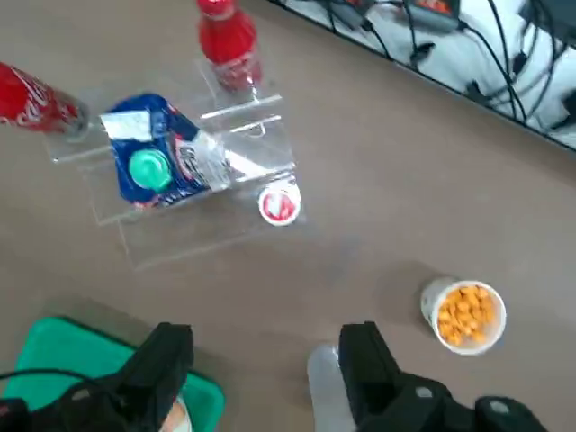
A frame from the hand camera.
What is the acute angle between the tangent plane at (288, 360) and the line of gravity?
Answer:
90 deg.
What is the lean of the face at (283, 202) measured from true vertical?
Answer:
88 deg.
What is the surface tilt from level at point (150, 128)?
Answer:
27 deg.
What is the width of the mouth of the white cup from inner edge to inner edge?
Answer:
11.0 centimetres.
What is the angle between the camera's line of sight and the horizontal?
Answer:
85 deg.
